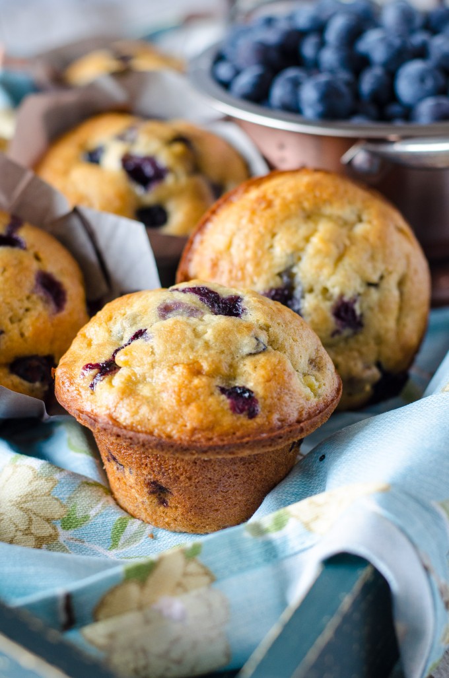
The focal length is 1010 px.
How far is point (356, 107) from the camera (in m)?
0.36
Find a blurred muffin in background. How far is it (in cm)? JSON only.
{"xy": [143, 169], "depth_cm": 37.0}
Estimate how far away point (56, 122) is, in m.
0.40
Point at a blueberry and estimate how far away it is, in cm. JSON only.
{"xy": [216, 300], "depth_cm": 28.1}
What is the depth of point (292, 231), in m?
0.31
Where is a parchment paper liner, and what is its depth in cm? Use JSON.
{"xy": [134, 101], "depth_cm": 42.4}
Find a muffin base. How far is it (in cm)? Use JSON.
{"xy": [191, 483], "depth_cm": 26.9}
